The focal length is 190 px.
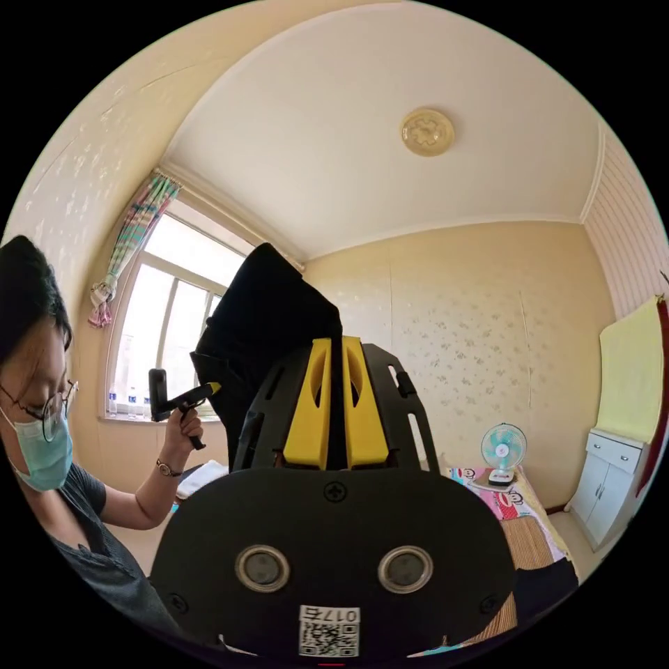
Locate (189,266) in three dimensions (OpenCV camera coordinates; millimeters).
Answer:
(-1529, -767, 1593)

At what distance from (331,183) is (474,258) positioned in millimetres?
1566

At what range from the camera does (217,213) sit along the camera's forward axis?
5.299 feet

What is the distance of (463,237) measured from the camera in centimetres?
160.2

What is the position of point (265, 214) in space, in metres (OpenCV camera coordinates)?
(-0.846, -1.503, 1.950)

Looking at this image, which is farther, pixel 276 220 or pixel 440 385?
pixel 276 220

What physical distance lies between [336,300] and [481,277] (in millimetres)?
1565

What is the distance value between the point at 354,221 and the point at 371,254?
0.43m

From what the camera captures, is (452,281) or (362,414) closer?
(362,414)

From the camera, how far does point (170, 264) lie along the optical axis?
1.39m

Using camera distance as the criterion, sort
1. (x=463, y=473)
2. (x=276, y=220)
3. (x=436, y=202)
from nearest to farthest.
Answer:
(x=463, y=473)
(x=436, y=202)
(x=276, y=220)

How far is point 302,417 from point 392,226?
2395 mm

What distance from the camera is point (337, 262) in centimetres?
243.2

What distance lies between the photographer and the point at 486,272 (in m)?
1.43

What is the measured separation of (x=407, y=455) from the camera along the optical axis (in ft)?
0.19

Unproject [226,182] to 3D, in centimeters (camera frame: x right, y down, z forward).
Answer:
(-115.7, -166.4, 144.7)

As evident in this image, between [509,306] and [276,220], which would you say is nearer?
[509,306]

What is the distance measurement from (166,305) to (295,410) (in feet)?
6.70

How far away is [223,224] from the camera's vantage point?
1695 millimetres

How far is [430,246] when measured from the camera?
1.79m

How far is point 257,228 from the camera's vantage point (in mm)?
2108

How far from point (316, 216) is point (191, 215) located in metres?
1.40

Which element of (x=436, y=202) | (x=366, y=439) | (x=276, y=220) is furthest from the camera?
(x=276, y=220)
